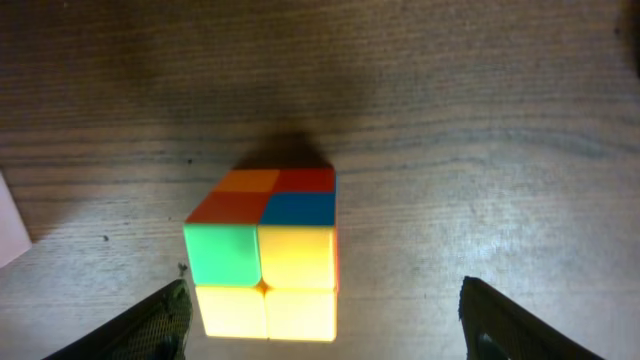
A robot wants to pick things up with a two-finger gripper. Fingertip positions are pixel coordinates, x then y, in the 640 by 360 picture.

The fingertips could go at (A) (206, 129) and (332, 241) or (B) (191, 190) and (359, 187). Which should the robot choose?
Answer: B

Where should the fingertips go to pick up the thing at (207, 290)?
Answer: [[189, 212], [366, 257]]

